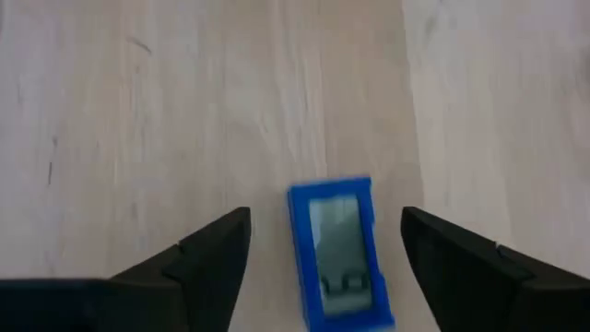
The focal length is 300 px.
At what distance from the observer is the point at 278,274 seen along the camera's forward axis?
12.9 cm

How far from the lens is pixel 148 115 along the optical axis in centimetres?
13.0

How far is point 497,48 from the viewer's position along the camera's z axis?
0.533 ft

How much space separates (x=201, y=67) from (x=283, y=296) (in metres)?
0.108

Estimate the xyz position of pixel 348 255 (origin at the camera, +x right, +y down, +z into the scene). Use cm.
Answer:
(2.0, 3.5, 11.7)

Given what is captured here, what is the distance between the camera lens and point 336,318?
0.112m

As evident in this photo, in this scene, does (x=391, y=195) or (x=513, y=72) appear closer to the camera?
(x=391, y=195)

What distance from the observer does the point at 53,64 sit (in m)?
0.127

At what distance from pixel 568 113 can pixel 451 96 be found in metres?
0.071

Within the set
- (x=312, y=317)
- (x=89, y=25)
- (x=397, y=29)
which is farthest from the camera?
(x=397, y=29)

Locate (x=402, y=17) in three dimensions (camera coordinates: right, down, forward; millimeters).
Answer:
(55, -77, 156)

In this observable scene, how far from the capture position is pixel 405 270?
0.138 m

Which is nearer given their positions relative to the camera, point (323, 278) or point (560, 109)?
point (323, 278)

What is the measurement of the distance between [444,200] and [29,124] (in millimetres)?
188

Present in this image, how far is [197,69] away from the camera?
0.136 meters

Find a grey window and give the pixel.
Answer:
(340,251)

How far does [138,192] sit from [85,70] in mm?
58

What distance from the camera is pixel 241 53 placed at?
0.460 feet
